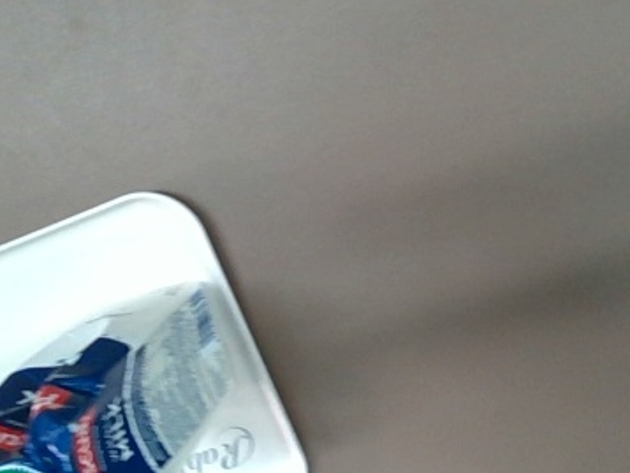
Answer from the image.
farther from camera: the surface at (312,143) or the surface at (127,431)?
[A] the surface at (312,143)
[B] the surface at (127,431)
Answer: [A]
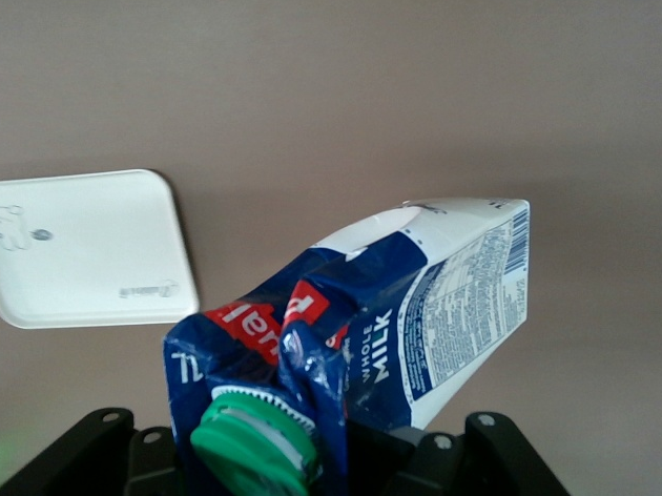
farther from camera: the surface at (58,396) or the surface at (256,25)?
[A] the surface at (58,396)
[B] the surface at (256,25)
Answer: [A]
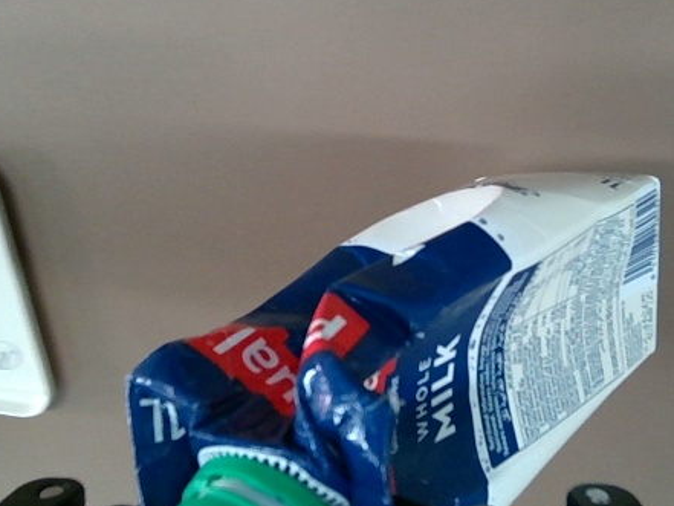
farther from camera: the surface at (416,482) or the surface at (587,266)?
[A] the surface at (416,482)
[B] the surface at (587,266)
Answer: [B]
